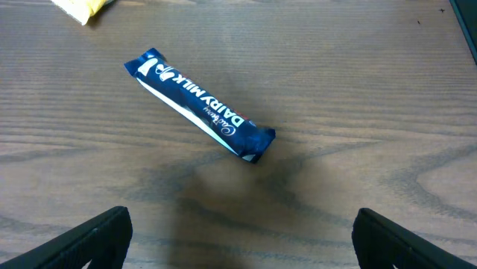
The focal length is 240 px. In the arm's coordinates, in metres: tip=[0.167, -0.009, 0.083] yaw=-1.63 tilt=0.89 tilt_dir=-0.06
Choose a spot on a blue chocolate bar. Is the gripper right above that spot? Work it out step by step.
Blue chocolate bar: at (247, 139)
Spot straight below the gripper: (238, 233)
Error right in the image ≈ 0.007 m
Error up in the image ≈ 0.068 m
Image right, in the arm's axes = (cos(yaw), sin(yaw)) = (cos(-1.63), sin(-1.63)) = (-0.059, -0.998)
Image up, in the arm's axes = (-sin(yaw), cos(yaw)) = (0.998, -0.059)
Move = error right × image right + error up × image up = 0.007 × (-0.059, -0.998) + 0.068 × (0.998, -0.059) = (0.067, -0.011) m
Goal = tip + move = (0.167, -0.009) + (0.067, -0.011) = (0.234, -0.020) m
Length of the move = √(0.067² + (-0.011)²) = 0.068 m
Lined up (within 0.02 m)? 0.068 ≥ 0.02, so no
